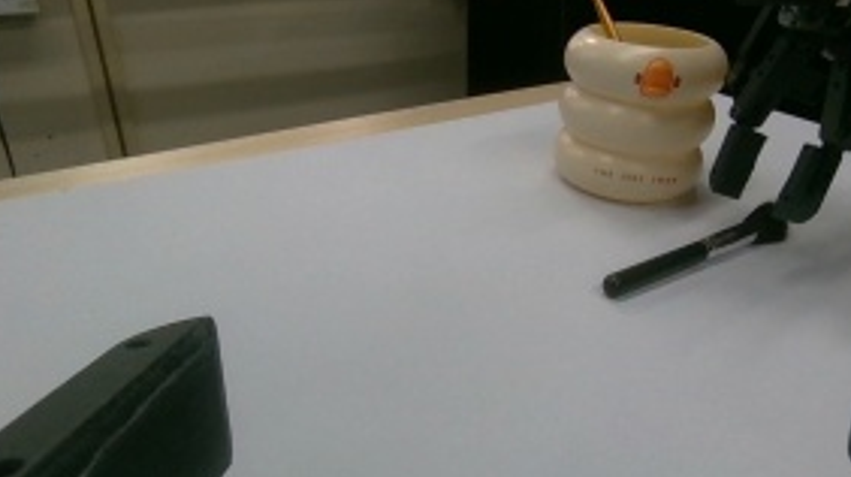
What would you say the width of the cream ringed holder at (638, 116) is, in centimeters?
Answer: Around 10 centimeters, I'd say.
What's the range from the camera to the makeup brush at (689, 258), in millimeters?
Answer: It's 355 millimeters away.
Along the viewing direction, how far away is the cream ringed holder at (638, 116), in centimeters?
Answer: Roughly 40 centimeters from the viewpoint.
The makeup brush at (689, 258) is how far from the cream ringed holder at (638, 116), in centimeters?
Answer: ~10 centimeters
